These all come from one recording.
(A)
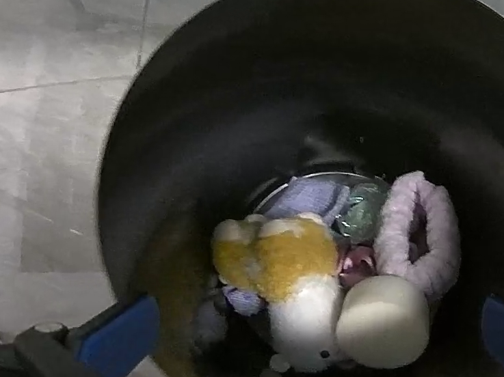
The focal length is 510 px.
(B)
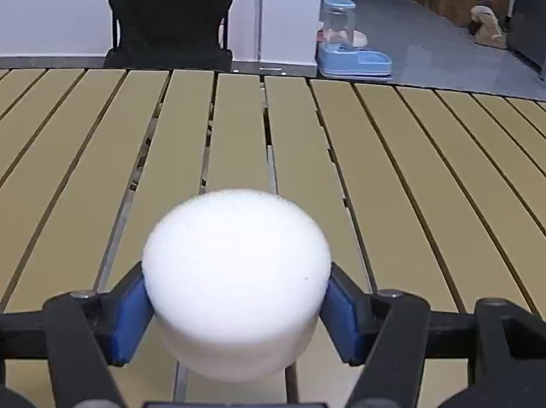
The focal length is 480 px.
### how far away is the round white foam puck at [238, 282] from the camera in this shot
11.7cm

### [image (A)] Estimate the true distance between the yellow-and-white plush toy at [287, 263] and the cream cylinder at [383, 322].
7.3cm

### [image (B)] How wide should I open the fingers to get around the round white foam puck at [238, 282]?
5.0cm

